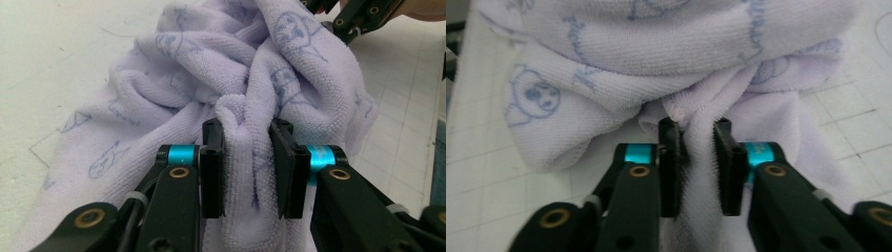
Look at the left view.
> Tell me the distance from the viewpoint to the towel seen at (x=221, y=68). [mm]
around 113 mm
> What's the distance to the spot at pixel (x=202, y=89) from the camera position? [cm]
around 12.9 cm
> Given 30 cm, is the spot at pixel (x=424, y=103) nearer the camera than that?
yes
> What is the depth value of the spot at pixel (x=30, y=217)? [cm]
around 9.9 cm
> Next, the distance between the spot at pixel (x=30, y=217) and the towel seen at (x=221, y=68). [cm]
around 10.9 cm
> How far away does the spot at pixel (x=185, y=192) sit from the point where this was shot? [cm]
around 6.2 cm
